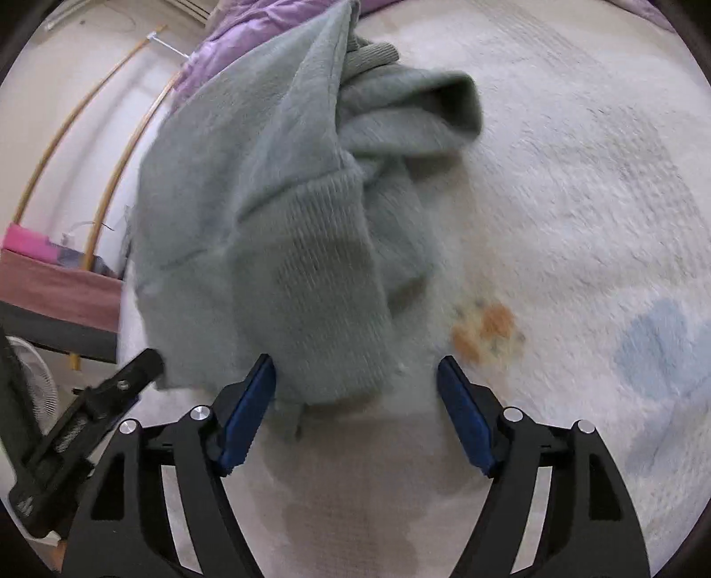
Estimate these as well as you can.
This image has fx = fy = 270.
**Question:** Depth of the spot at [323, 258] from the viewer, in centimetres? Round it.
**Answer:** 9 centimetres.

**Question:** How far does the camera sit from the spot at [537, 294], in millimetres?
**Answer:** 93 millimetres.

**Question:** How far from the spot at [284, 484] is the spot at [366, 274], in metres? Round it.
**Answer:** 0.14 metres.

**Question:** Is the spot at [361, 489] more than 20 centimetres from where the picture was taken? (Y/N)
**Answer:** N.

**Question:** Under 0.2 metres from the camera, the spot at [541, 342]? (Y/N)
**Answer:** Y.

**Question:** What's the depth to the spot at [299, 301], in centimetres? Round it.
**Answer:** 10 centimetres.

